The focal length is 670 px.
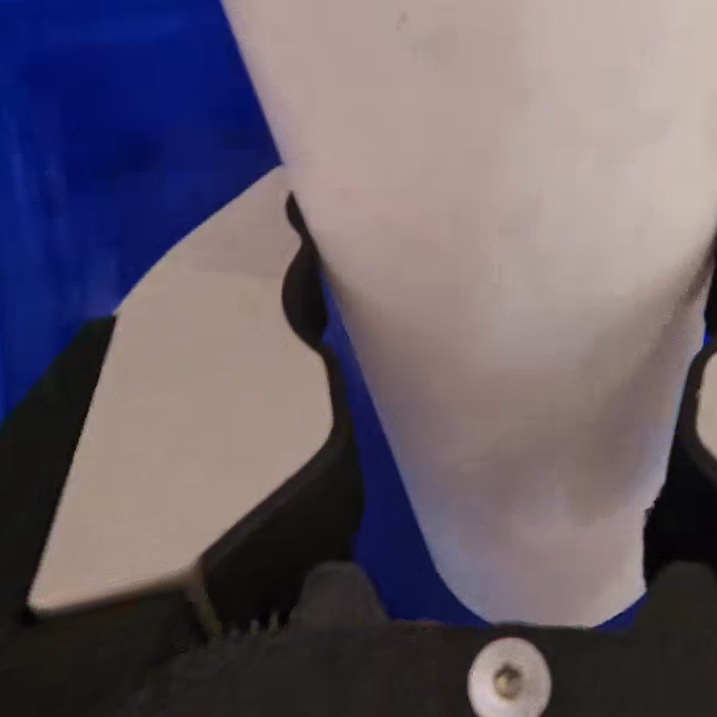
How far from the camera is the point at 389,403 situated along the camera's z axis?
121 millimetres

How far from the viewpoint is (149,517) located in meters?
0.075

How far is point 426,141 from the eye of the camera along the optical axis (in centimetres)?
7.0

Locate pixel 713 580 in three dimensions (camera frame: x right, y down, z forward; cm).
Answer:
(3.1, 1.9, 5.8)

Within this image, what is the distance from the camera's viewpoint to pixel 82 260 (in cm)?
29.8

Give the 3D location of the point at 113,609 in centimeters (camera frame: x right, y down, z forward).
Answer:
(-1.9, 2.0, 7.0)

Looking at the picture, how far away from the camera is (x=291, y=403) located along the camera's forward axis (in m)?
0.082

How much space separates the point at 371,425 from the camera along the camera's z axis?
298 mm

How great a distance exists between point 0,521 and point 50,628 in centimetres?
1.4

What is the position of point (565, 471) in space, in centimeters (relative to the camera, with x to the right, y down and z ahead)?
(3.6, 1.9, 11.5)

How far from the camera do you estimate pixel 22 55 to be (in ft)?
0.761

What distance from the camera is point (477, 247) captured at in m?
0.080

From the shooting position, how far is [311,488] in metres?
0.075
